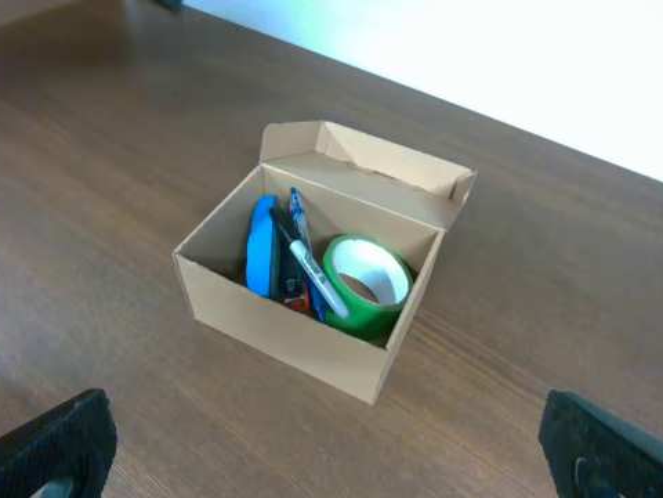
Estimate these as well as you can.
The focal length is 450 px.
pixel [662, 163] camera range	0.61 m
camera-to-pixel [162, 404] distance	0.39 m
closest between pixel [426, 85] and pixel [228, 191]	pixel [228, 191]
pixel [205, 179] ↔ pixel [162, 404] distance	0.30 m
